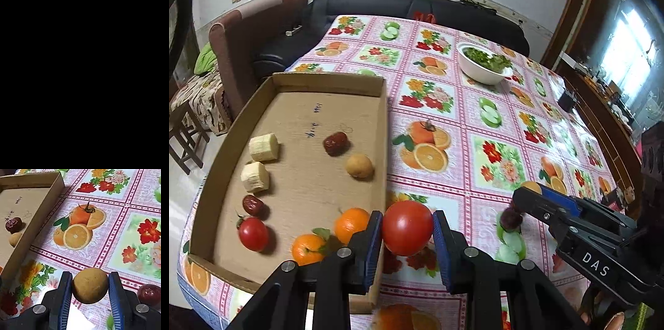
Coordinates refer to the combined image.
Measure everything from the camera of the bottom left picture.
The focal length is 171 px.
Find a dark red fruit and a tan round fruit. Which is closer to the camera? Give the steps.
Dark red fruit: at (150, 293), depth ≈ 15.1 cm
Tan round fruit: at (90, 285), depth ≈ 10.8 cm
Depths: 10.8 < 15.1
Closer to the camera: tan round fruit
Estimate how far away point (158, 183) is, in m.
0.280
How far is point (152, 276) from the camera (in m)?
0.186
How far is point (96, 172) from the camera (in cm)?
34.8
